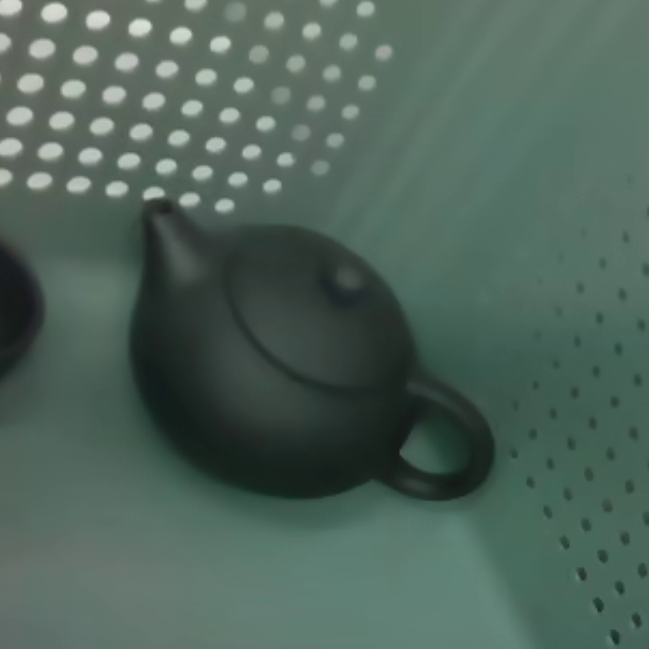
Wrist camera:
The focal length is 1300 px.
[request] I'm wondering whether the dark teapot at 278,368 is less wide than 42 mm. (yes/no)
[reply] No.
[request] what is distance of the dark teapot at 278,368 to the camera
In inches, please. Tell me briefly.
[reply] The dark teapot at 278,368 appears at a camera distance of 12.9 in.
